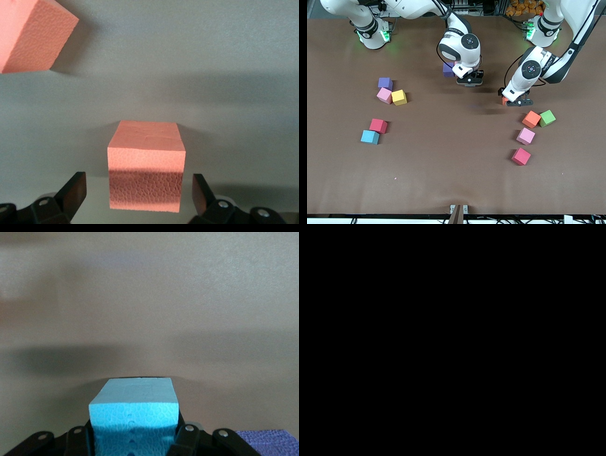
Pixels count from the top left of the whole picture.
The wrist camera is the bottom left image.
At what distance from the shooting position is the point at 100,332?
7.34 inches

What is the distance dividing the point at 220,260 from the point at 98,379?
17.1cm

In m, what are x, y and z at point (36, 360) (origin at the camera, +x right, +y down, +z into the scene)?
(-0.124, 0.017, 0.194)

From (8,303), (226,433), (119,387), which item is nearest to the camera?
(226,433)

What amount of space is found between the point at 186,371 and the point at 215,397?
0.043 metres

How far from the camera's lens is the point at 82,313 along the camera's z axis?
0.183m

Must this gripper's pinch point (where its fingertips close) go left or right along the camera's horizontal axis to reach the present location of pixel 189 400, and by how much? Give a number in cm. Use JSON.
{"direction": "right", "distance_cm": 5.3}

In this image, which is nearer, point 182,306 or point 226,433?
point 226,433

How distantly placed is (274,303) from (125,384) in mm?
163

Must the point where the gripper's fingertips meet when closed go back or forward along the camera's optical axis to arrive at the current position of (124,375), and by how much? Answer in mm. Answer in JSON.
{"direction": "forward", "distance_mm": 30}

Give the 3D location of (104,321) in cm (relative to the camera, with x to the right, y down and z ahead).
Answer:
(-4.7, -2.3, 18.4)

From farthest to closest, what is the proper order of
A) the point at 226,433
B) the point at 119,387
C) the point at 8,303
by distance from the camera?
the point at 8,303 → the point at 119,387 → the point at 226,433

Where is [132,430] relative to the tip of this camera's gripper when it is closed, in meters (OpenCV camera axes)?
(-0.002, 0.001, -0.037)

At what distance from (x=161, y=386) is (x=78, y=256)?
0.481 feet

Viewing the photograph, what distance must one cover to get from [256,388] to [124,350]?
0.146 metres

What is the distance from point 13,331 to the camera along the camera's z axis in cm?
18.9

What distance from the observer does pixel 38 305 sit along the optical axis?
18.3 cm

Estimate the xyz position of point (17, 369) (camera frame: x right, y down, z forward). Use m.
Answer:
(-0.147, 0.028, 0.198)

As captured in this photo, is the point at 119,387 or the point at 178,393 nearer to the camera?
the point at 119,387

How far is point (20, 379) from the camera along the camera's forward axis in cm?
20.0

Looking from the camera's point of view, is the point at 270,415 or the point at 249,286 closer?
the point at 249,286

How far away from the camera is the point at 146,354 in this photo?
189mm

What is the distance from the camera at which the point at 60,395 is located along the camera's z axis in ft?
0.660

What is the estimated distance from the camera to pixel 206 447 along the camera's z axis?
0.336 feet

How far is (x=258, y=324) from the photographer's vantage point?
0.585ft

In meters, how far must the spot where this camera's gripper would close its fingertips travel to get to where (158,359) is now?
0.055

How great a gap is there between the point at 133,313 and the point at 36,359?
11.7cm
